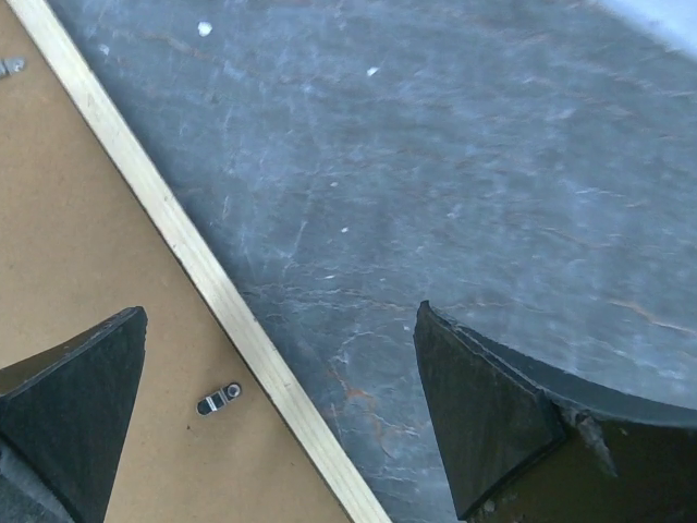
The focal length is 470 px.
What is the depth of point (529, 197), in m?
0.28
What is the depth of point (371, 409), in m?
0.25
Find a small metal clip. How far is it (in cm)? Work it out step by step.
Position in the image: (217, 400)
Opposite edges: (197, 411), (239, 387)
Size in pixels = √((239 - 197)² + (411 - 387)²) = 48 px
Real size ≈ 2.3 cm
Depth = focal length · real size / size in pixels = 470 · 2.3 / 48 = 22.5 cm
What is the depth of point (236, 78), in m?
0.26
